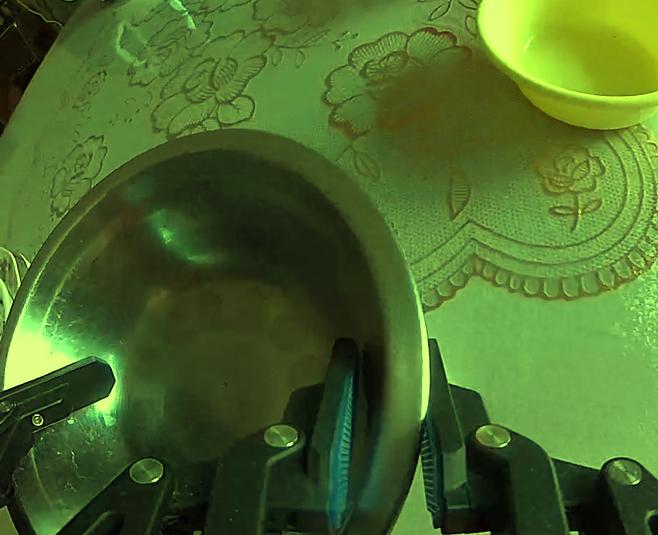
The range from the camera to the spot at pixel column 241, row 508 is 6.4 cm.
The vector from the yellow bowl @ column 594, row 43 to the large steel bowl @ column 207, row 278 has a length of 23.5 cm.
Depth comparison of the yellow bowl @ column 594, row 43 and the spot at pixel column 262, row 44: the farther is the spot at pixel column 262, row 44.
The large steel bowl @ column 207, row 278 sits 18.5 cm from the camera.
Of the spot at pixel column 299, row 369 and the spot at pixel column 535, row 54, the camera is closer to the spot at pixel column 299, row 369.
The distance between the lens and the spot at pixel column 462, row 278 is 18.1 cm.
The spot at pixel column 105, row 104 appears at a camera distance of 39.0 cm.
